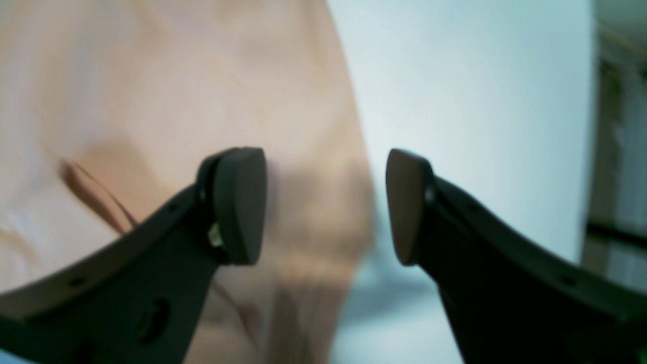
Which one is farther, camera-wise: the point at column 374, row 134 or the T-shirt at column 177, row 91?
the point at column 374, row 134
Farther one, the point at column 467, row 334 or the point at column 241, row 74?
the point at column 241, row 74
Find the distance between the point at column 412, row 285 and the camera.
approx. 21.5 centimeters
Now determine: the point at column 562, row 98 or the point at column 65, row 15, which is farther from the camera?
the point at column 562, row 98
